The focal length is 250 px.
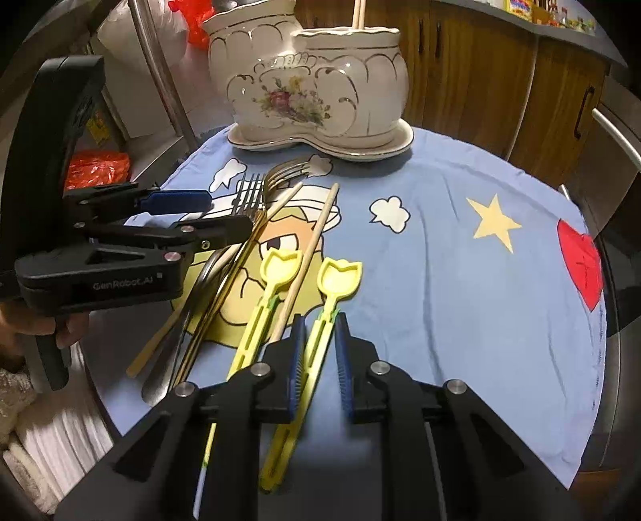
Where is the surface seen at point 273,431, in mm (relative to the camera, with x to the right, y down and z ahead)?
(-21, 83, 99)

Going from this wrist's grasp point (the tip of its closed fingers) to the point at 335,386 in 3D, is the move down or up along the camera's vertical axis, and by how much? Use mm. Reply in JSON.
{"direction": "down", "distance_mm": 24}

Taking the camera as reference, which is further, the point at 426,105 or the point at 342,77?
the point at 426,105

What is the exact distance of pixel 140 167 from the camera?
378 millimetres

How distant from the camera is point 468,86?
615 millimetres

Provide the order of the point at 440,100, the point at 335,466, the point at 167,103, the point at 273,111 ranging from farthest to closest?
1. the point at 440,100
2. the point at 167,103
3. the point at 273,111
4. the point at 335,466

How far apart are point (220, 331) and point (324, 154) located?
0.173 meters

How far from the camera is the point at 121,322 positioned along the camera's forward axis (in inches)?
5.57

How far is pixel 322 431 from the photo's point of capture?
9.8cm

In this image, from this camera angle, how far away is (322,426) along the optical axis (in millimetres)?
99

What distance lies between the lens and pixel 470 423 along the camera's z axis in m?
0.048

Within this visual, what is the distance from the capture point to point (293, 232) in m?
0.167

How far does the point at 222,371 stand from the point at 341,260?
0.310ft

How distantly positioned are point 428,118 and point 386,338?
1043 mm

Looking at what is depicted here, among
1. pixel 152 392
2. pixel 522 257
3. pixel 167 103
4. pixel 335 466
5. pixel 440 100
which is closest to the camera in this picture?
pixel 335 466

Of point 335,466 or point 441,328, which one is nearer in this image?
point 335,466

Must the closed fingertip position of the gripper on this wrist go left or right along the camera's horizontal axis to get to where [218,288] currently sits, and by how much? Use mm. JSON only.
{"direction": "left", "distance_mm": 65}

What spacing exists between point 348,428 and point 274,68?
0.770 ft

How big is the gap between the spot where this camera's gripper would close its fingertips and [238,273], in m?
0.064

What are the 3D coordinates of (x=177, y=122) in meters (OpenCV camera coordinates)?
(-0.293, -0.294, 0.391)

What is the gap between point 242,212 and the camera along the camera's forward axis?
7.29 inches

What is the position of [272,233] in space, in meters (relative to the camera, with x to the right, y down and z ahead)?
(-0.031, -0.020, 0.169)

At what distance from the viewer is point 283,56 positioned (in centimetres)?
13.7

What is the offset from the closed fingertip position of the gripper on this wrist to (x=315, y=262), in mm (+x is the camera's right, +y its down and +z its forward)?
(-3, -37, 24)

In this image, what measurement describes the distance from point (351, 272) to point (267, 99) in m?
0.153

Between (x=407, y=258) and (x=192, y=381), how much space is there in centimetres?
14.9

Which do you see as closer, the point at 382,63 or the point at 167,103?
the point at 382,63
